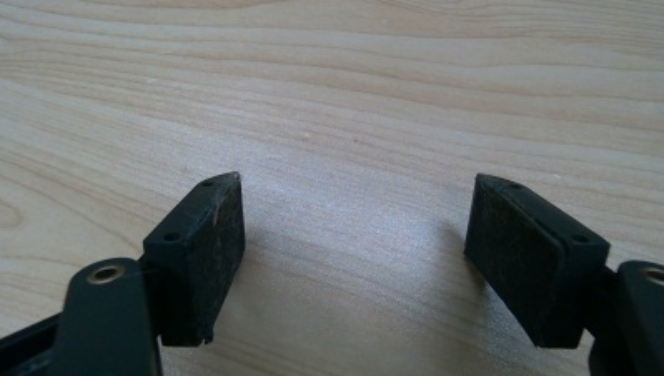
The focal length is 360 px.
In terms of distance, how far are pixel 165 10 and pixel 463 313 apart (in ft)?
0.539

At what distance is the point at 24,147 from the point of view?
0.393 ft

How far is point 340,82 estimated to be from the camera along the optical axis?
0.136m

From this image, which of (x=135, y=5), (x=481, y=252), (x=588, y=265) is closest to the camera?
(x=588, y=265)

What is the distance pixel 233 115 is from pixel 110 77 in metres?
0.053

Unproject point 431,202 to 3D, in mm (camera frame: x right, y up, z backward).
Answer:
(31, -4, -114)

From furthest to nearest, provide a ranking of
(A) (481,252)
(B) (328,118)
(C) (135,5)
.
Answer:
(C) (135,5), (B) (328,118), (A) (481,252)

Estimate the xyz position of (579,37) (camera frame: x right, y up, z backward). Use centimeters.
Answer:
(10.4, 6.3, -15.2)

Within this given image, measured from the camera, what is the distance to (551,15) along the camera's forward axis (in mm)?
158

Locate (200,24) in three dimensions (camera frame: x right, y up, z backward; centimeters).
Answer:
(-5.5, 6.9, -15.0)

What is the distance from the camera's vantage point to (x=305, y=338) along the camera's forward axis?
9.4 cm

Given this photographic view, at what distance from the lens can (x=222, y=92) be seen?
133 millimetres

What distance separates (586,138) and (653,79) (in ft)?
0.152

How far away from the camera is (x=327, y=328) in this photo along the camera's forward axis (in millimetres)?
95

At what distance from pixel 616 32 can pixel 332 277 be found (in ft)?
0.525

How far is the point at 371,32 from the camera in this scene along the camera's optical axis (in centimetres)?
15.0

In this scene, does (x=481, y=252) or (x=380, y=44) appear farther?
(x=380, y=44)

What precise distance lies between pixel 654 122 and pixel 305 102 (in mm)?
126

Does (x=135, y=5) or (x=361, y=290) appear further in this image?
(x=135, y=5)

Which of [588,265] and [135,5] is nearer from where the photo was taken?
[588,265]

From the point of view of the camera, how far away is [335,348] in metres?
0.093

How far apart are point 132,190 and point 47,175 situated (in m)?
0.029

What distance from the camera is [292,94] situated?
133mm
